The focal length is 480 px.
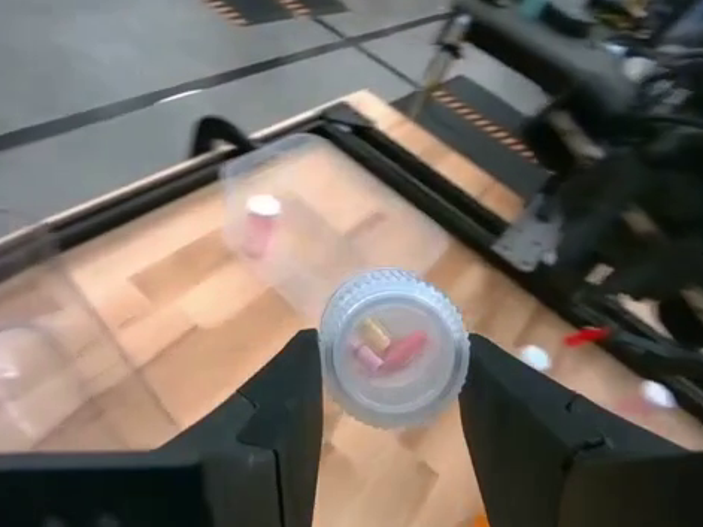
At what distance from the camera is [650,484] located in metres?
0.05

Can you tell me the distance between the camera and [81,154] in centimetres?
160.3

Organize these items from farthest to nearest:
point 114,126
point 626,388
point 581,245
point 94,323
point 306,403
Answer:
point 114,126 > point 626,388 > point 94,323 > point 581,245 > point 306,403

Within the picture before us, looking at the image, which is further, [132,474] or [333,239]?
[333,239]

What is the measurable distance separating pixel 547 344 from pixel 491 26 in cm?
57.0

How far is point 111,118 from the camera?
5.762 ft

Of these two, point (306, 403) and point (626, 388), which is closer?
point (306, 403)

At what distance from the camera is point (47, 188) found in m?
1.47

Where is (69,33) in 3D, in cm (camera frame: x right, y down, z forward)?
(-118.2, -96.3, 200.6)

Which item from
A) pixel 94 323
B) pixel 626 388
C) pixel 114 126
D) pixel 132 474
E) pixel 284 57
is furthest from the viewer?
pixel 284 57

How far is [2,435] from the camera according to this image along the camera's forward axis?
0.31 meters

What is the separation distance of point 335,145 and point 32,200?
1.21m

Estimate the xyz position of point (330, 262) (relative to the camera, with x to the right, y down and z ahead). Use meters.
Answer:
(-0.022, -0.001, 0.511)

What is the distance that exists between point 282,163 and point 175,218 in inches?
6.48

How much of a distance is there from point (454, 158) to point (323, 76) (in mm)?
1946

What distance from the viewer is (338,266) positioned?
51.1 centimetres

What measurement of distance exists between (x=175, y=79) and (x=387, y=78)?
1187 millimetres

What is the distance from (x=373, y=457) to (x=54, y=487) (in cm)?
37.9

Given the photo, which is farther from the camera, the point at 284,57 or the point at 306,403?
the point at 284,57

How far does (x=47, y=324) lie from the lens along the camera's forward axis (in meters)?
0.37

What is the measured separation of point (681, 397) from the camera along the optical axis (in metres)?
0.54

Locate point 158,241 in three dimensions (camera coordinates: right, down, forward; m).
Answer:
(-0.182, -0.021, 0.455)

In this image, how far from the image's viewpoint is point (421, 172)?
2.140ft
